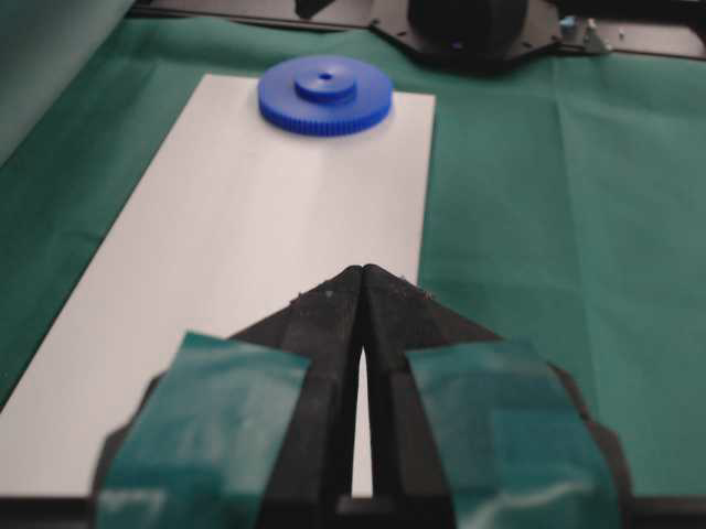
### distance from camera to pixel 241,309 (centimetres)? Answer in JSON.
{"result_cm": 42}

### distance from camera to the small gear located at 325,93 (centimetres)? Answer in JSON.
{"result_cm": 57}

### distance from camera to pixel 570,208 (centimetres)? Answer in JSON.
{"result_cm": 50}

